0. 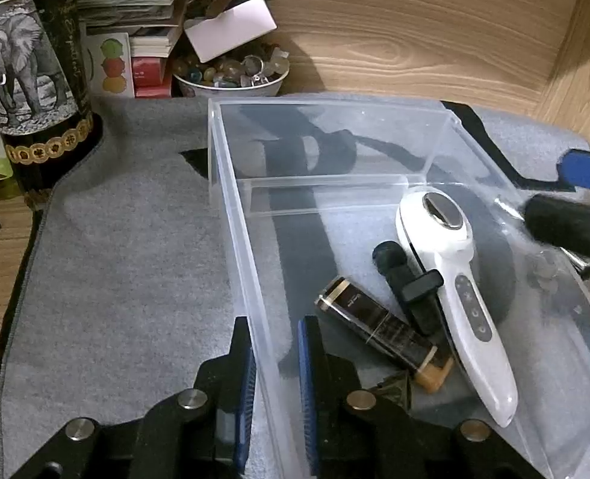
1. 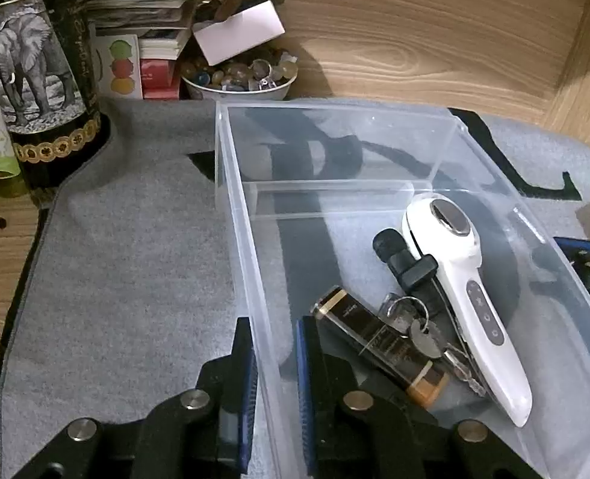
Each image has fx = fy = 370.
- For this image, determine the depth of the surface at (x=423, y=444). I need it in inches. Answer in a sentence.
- The estimated depth of the surface at (x=423, y=444) from the camera is 2.7in.
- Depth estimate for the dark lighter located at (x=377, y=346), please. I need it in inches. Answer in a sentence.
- Measured from the camera, the dark lighter located at (x=377, y=346) is 6.9in away.
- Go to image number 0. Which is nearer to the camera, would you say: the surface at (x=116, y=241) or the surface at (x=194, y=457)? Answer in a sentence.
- Between the surface at (x=194, y=457) and the surface at (x=116, y=241), the nearer to the camera turns out to be the surface at (x=194, y=457).
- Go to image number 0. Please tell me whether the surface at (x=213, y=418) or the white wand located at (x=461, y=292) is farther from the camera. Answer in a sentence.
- Of the two, the surface at (x=213, y=418) and the white wand located at (x=461, y=292), the farther is the white wand located at (x=461, y=292).
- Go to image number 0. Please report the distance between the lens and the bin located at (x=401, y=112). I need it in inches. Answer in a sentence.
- The bin located at (x=401, y=112) appears at a camera distance of 8.4in.
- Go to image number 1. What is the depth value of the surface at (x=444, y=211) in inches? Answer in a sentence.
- The camera's distance to the surface at (x=444, y=211) comes out to 8.3in.
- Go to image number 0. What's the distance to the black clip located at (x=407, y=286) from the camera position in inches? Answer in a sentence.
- The black clip located at (x=407, y=286) sits 7.5in from the camera.
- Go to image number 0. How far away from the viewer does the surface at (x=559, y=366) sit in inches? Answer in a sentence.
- The surface at (x=559, y=366) lies at roughly 7.4in from the camera.
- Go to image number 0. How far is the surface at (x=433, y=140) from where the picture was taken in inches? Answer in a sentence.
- Looking through the camera, the surface at (x=433, y=140) is about 9.3in away.
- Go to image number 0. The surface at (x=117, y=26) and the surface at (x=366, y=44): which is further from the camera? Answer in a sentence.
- Comparing the surface at (x=117, y=26) with the surface at (x=366, y=44), the object at greater depth is the surface at (x=366, y=44).
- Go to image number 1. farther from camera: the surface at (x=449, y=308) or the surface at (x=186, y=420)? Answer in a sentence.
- Seen from the camera, of the surface at (x=449, y=308) and the surface at (x=186, y=420) the further one is the surface at (x=449, y=308).
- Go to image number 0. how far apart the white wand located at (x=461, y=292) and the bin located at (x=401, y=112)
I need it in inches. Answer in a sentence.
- Going straight from the white wand located at (x=461, y=292) to the bin located at (x=401, y=112) covers 4.5in.
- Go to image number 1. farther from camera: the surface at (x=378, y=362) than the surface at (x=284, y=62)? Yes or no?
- no
